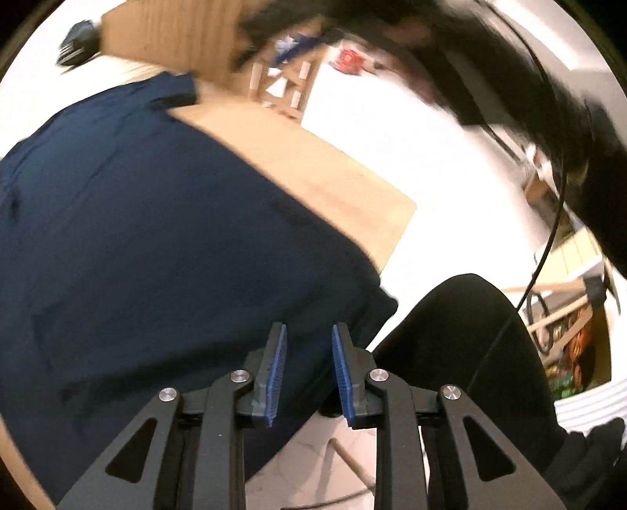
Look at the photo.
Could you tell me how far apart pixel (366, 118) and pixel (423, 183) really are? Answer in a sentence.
Pixel (366, 118) and pixel (423, 183) are 64.3 cm apart.
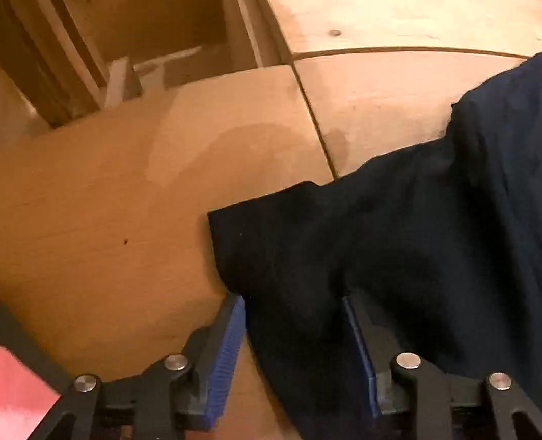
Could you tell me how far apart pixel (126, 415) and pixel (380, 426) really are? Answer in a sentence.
Pixel (126, 415) and pixel (380, 426) are 6.3 cm apart.
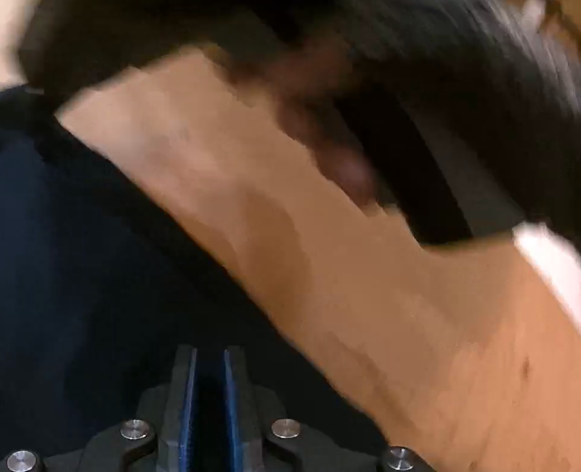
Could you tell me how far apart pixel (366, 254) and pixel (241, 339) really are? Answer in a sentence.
Pixel (366, 254) and pixel (241, 339) are 10.6 cm apart.
